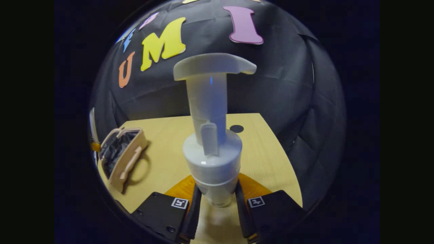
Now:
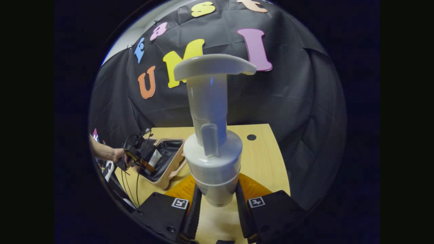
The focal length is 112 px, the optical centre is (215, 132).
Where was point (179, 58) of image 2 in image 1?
[157, 38]
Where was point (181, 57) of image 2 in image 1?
[159, 36]
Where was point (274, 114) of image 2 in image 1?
[266, 99]
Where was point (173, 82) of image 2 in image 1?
[145, 64]
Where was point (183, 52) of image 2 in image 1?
[162, 32]
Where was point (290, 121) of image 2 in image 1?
[287, 110]
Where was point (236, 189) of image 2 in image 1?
on the gripper
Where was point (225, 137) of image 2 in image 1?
on the gripper
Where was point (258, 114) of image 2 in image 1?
[246, 100]
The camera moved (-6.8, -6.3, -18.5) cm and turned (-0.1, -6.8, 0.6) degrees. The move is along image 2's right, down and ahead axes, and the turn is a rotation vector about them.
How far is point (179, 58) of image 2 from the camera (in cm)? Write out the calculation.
Same point in image 1: (157, 38)
Lens distortion: too large to triangulate
Estimated depth ≈ 61.2 cm
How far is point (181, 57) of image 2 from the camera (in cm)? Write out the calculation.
Same point in image 1: (159, 36)
Lens distortion: too large to triangulate
Estimated depth ≈ 60.2 cm
